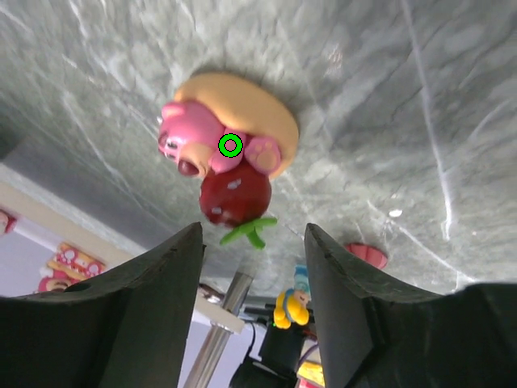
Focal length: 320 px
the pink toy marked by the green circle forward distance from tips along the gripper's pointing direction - 1.4 centimetres
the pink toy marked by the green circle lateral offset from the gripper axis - 0.8 centimetres to the left
